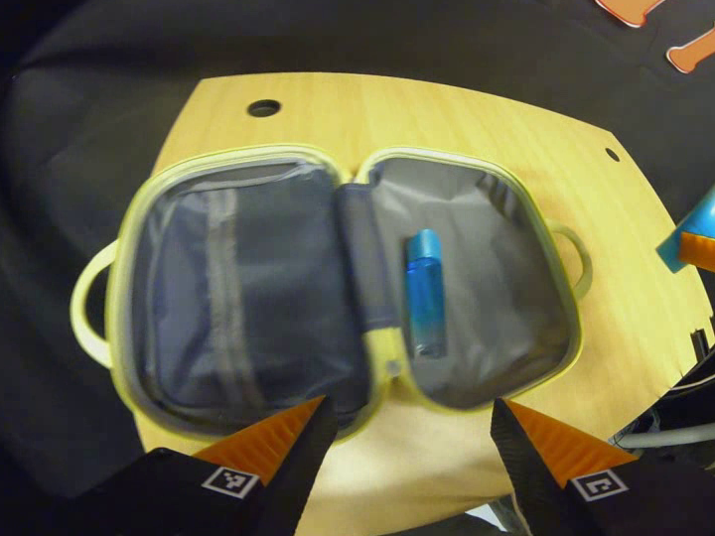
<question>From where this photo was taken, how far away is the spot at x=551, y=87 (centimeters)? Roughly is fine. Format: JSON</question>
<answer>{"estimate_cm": 51}</answer>
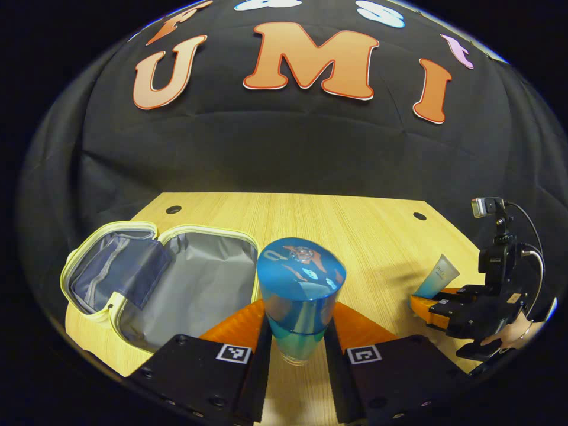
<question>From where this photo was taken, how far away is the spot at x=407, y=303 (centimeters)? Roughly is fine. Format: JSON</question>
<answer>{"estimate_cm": 28}</answer>
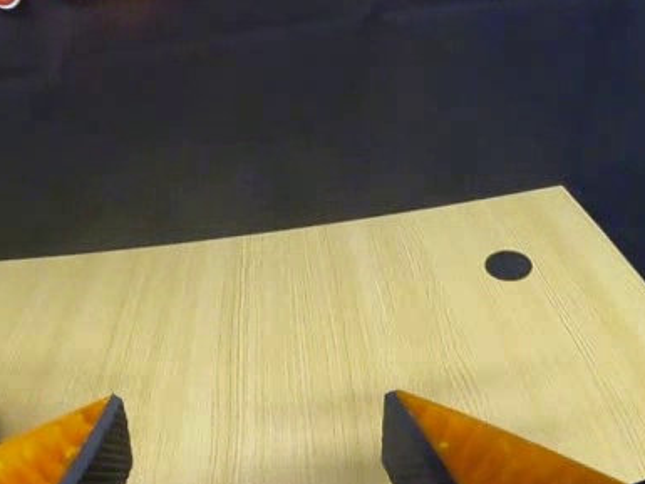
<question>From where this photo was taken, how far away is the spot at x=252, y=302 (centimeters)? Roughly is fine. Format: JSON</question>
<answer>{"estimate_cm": 58}</answer>
